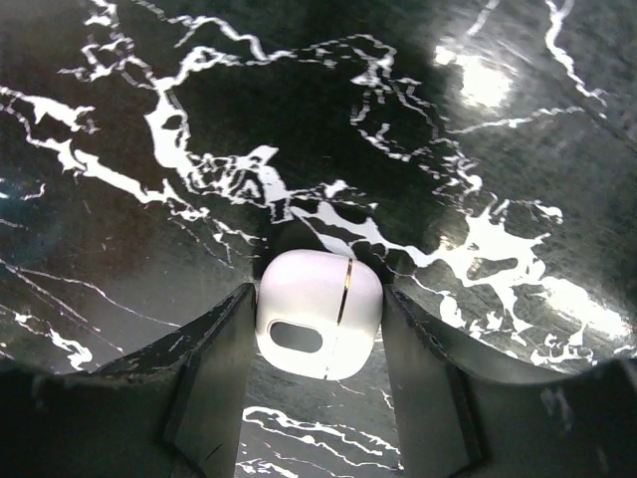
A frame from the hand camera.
distance camera pixel (84, 280)
I need it in inches. 6.6 inches
distance camera pixel (365, 116)
I need it in inches. 4.6 inches
distance camera pixel (443, 331)
I need it in inches. 3.8 inches
distance camera pixel (364, 83)
I need it in inches. 4.4 inches
distance camera pixel (295, 240)
I need it in inches. 5.7 inches
distance camera pixel (0, 127)
I need it in inches. 5.3 inches
Estimate the distance from the camera to pixel (291, 409). I need it in inches. 7.8 inches
